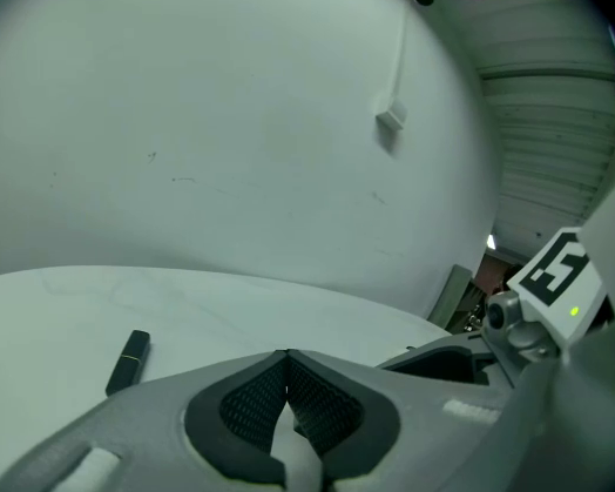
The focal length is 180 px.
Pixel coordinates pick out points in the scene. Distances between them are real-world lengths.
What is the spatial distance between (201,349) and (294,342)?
0.134m

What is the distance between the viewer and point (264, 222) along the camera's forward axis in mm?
407

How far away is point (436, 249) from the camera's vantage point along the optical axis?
2.762 ft

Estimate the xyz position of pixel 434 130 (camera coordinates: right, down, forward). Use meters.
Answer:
(0.541, -0.493, 0.612)

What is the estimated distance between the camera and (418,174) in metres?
0.618

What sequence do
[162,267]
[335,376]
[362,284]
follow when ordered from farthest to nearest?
[362,284] → [162,267] → [335,376]

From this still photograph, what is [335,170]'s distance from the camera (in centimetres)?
45.5

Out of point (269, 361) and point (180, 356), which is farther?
point (180, 356)

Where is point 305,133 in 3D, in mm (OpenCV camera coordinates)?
(0, -270, 393)

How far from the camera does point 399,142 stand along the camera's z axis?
1.754 ft

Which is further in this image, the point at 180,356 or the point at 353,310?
the point at 353,310

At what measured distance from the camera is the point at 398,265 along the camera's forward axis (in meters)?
0.705

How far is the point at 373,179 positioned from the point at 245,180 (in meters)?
0.375

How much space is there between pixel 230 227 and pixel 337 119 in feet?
1.263

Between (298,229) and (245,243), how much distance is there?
0.451ft

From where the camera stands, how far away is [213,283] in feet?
1.031

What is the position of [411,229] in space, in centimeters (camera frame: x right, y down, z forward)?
(42.3, -7.2, 68.1)

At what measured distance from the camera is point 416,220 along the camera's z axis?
68.0 cm

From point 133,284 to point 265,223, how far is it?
0.295 m

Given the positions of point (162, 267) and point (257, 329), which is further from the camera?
point (162, 267)

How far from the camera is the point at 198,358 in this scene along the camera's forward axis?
14.9cm

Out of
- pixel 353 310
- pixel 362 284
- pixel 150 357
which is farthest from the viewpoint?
pixel 362 284

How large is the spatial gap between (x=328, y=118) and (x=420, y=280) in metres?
0.853
